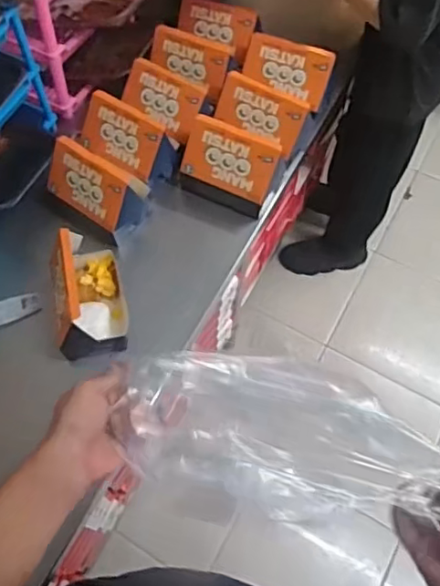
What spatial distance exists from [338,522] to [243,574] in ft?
0.97

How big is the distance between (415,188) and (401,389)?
75.1 centimetres

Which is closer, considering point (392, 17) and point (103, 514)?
point (392, 17)

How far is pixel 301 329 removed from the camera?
1890mm

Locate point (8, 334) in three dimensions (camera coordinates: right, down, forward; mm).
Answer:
(-399, 79, 1044)

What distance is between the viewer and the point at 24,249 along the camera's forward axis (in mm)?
1212

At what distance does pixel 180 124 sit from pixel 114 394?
691mm

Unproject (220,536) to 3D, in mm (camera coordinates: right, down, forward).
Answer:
(-10, 671, 1638)

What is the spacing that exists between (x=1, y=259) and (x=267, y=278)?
98.0cm

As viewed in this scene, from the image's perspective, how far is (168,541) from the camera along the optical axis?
163.7 cm

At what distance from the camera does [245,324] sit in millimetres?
1878

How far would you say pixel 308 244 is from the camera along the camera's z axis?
1952 millimetres

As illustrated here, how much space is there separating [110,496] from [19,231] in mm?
618

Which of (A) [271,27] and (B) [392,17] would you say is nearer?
(B) [392,17]

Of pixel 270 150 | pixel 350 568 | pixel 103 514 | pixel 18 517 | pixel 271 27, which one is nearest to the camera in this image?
pixel 18 517

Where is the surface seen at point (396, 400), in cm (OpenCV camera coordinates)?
(51.5, 31.9, 181.5)

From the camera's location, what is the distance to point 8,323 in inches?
41.01

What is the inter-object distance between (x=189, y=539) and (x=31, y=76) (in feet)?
4.19

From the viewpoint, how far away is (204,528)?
64.76 inches

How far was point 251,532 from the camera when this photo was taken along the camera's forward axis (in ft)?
5.40

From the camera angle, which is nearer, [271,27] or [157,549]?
[271,27]

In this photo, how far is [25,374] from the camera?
105.1cm

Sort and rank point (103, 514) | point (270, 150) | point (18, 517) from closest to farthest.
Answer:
point (18, 517), point (270, 150), point (103, 514)
